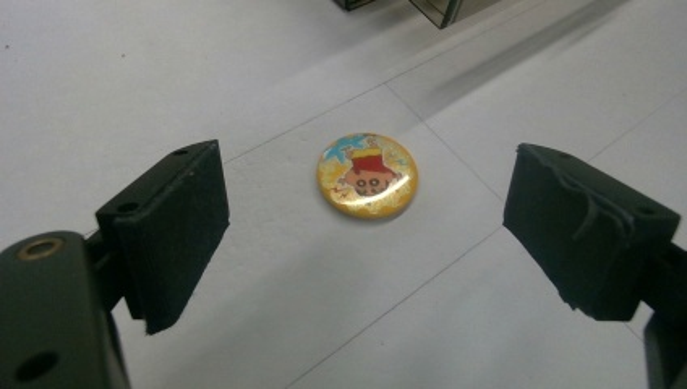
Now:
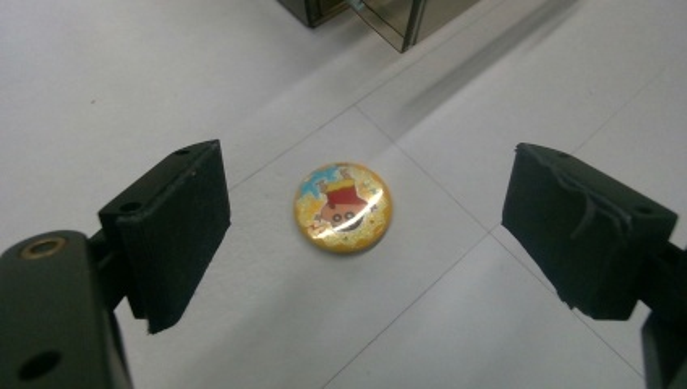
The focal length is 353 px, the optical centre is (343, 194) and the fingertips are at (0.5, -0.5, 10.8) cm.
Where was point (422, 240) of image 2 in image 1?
[446, 216]
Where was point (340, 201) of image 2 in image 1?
[365, 168]
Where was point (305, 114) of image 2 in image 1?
[335, 86]
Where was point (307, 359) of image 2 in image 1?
[318, 322]
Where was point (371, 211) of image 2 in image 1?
[397, 181]
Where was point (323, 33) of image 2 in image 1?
[358, 16]
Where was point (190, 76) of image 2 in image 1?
[222, 42]
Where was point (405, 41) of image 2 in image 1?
[445, 18]
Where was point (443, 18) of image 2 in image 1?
[479, 6]
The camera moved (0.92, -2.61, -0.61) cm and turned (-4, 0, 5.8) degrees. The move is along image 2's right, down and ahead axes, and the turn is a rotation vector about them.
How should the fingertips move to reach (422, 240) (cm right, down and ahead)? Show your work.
In image 1: (446, 216)
Lens distortion: small
With the camera's turn undone = (446, 216) rotated by (4, 0, -5.8) degrees = (446, 181)
Shift in y = 181 - 240 = -59 px
Pixels from centre = 181 - 194 = -13 px
Depth = (focal length * move down - pixels from centre * move ahead) / shift = (353 * (-2.61) - (-13) * (-0.61)) / (-59) = (-921.33 - 7.93) / (-59) = -929.26 / (-59) = 15.8 cm
Right of the camera = (x - centre x) * depth / focal length = (422 - 343) * 15.8 / 353 = 3.5 cm
Down from the camera = (y - centre y) * depth / focal length = (240 - 194) * 15.8 / 353 = 2.1 cm
From the fingertips = (right, down, depth) - fingertips = (3.5, 2.1, 15.8) - (0.5, -0.5, 10.8) = (3.0, 2.6, 5.0) cm
Between the fingers? no
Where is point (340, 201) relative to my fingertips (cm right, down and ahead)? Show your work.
In image 1: (365, 168)
Lens distortion: small
With the camera's turn undone = (365, 168) rotated by (4, 0, -5.8) degrees = (361, 141)
Shift in y = 141 - 201 = -60 px
Pixels from centre = 141 - 194 = -53 px
Depth = (focal length * move down - pixels from centre * move ahead) / shift = (353 * (-2.61) - (-53) * (-0.61)) / (-60) = (-921.33 - 32.33) / (-60) = -953.66 / (-60) = 15.9 cm
Right of the camera = (x - centre x) * depth / focal length = (340 - 343) * 15.9 / 353 = -0.1 cm
Down from the camera = (y - centre y) * depth / focal length = (201 - 194) * 15.9 / 353 = 0.3 cm
From the fingertips = (right, down, depth) - fingertips = (-0.1, 0.3, 15.9) - (0.5, -0.5, 10.8) = (-0.6, 0.8, 5.1) cm
Between the fingers? no
